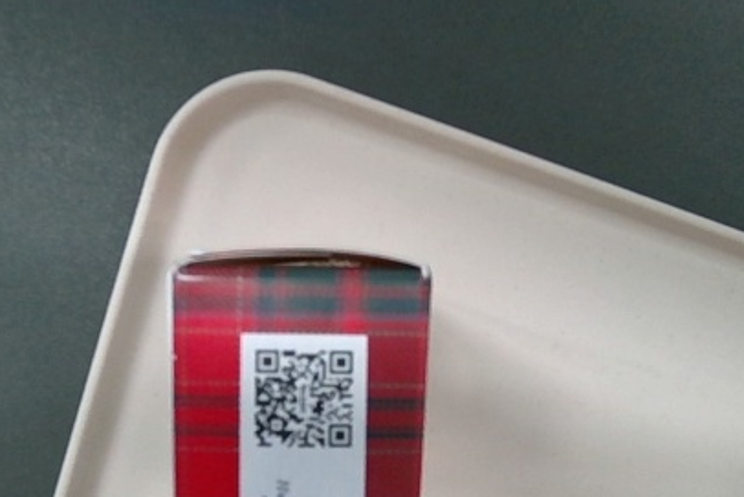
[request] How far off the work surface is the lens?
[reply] around 210 millimeters
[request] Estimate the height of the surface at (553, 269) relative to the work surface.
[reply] around 0 millimeters
